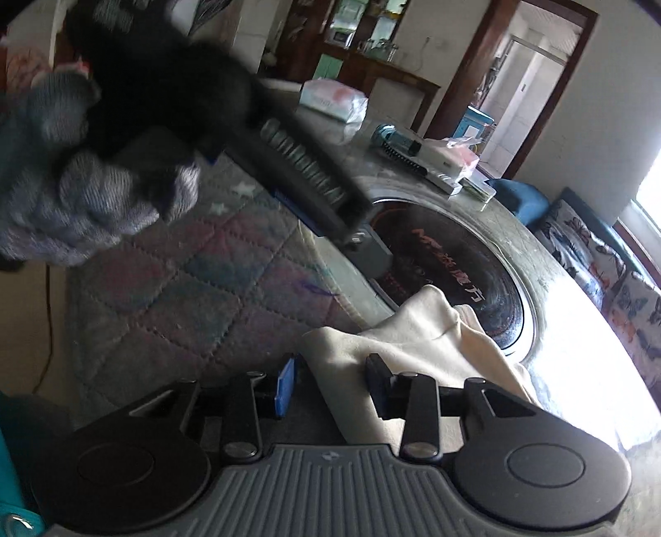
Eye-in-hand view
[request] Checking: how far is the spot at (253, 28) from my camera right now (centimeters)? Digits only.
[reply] 280.3
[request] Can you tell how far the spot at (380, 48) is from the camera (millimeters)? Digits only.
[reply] 2163
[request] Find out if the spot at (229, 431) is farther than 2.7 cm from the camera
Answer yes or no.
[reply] yes
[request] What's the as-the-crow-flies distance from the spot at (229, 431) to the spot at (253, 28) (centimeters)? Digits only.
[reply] 442.6
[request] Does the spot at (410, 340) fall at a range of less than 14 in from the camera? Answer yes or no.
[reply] yes
